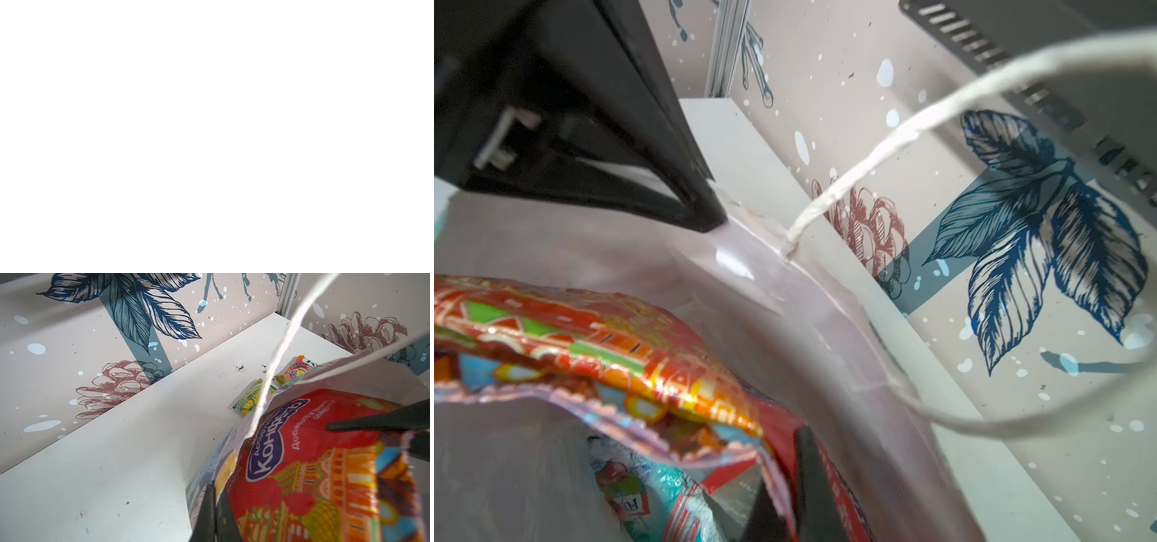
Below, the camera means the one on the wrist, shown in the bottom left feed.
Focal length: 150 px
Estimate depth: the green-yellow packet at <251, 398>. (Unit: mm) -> 413 millimetres.
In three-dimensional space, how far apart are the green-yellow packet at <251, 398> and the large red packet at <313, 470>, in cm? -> 32.1 centimetres.
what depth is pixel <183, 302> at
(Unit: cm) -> 42.8 centimetres.
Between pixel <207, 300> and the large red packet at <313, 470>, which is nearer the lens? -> The large red packet at <313, 470>.
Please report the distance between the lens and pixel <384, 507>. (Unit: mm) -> 67 millimetres.
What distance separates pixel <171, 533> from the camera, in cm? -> 30.0 centimetres.
